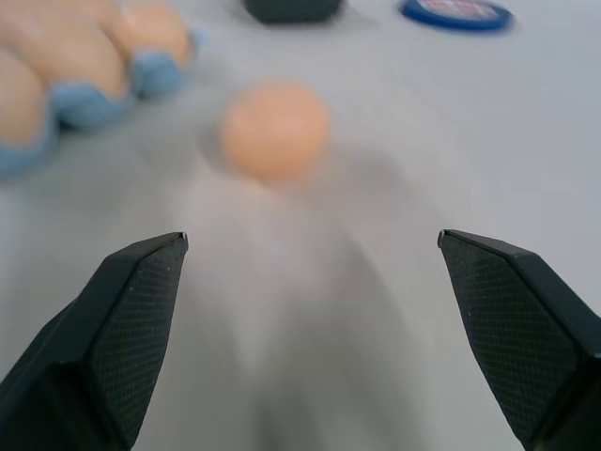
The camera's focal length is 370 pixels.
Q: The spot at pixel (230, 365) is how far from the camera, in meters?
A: 0.114 meters
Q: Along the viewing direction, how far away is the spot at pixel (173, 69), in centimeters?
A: 20.2 centimeters
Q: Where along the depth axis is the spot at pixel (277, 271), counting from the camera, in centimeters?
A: 14.2 centimeters
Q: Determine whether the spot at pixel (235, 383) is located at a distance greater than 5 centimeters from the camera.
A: yes
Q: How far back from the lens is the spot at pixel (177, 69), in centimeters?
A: 20.5 centimeters
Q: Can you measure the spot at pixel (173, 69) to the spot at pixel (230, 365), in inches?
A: 6.4 inches
